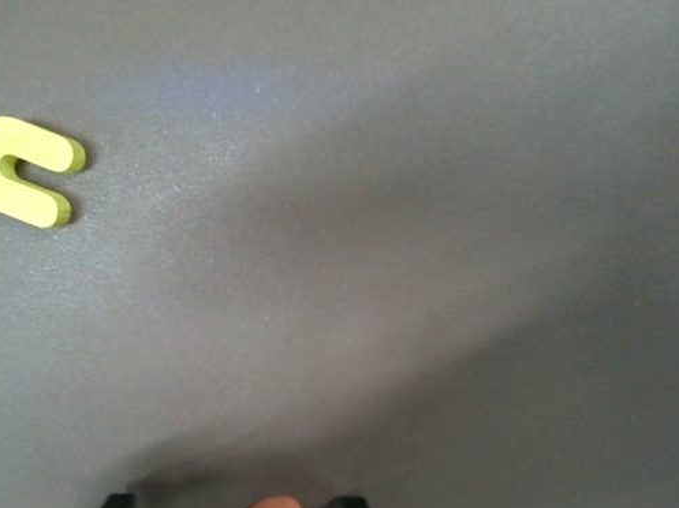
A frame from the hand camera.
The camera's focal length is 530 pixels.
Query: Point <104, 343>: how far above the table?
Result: 0 mm
